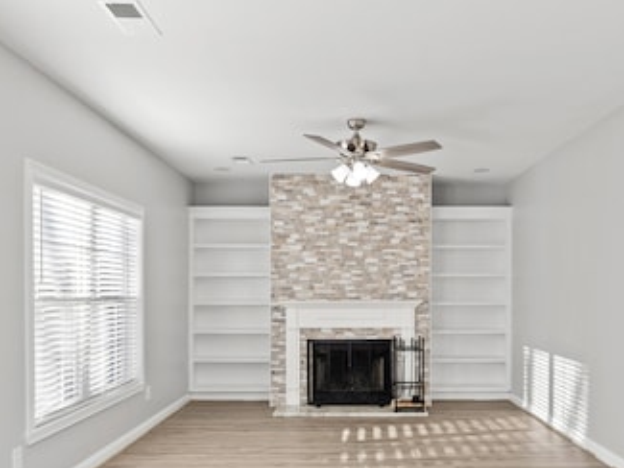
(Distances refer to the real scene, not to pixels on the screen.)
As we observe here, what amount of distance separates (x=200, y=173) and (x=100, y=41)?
393 centimetres

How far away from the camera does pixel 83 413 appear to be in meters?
4.60

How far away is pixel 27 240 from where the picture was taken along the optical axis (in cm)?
397

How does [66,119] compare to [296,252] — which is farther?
[296,252]

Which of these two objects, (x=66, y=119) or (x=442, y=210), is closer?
(x=66, y=119)

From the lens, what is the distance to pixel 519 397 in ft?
23.3

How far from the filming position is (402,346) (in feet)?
23.4

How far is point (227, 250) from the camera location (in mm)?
7883

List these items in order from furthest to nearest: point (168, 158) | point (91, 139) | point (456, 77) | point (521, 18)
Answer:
point (168, 158), point (91, 139), point (456, 77), point (521, 18)

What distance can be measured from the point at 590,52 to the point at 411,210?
3791mm

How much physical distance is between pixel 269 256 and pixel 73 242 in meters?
3.13

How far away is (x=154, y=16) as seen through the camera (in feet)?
10.9

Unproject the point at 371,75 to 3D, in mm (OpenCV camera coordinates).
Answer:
(392, -1000, 4104)

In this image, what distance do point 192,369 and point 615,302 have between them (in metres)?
5.05

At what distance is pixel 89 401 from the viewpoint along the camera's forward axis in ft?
15.6

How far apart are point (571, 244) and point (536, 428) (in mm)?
1853

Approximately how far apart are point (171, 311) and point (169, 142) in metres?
1.99

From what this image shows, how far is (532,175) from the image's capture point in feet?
22.7

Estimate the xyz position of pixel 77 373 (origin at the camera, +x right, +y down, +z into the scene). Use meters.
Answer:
(-1.72, 1.04, 4.64)

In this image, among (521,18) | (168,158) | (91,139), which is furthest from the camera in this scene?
(168,158)

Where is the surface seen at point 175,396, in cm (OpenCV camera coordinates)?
(-155, 187, 709)

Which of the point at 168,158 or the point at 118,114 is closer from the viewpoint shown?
the point at 118,114

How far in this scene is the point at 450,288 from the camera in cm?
777
